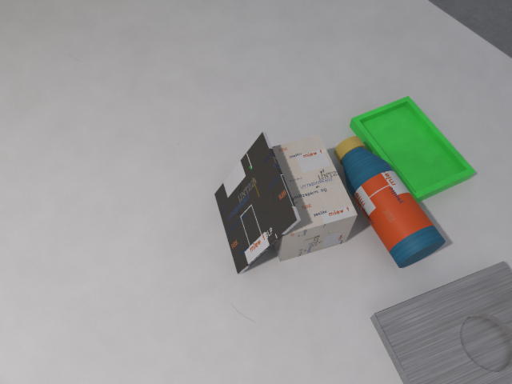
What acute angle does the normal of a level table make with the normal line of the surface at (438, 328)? 0 degrees
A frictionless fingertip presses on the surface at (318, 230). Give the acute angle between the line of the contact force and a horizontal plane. 0 degrees
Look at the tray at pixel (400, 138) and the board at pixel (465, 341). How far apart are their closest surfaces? 83 mm
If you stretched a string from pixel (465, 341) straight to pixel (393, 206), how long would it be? 124 mm
